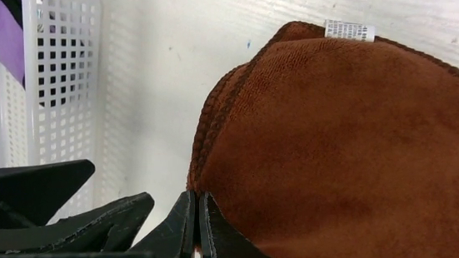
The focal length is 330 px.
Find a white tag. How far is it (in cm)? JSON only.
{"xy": [337, 29], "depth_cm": 21.5}
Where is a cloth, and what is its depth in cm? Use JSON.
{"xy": [326, 148], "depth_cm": 19.8}
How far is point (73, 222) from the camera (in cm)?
16.9
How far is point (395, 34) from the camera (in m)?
0.209
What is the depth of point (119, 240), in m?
0.194
